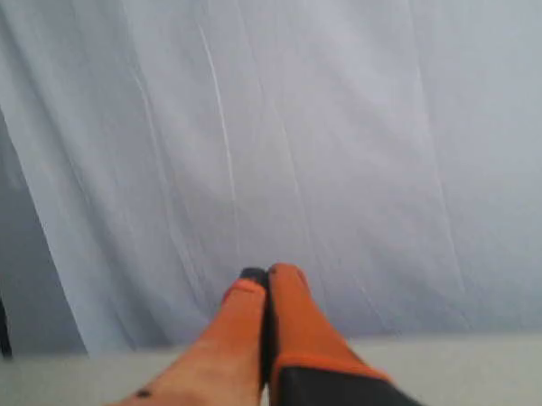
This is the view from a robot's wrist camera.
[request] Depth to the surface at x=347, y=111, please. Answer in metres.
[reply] 0.720
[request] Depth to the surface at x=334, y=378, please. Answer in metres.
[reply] 0.069
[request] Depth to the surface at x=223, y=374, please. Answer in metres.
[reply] 0.069
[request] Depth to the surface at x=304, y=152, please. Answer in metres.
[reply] 0.757
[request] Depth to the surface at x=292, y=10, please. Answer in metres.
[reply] 0.693
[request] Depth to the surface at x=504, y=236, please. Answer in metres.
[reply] 0.703
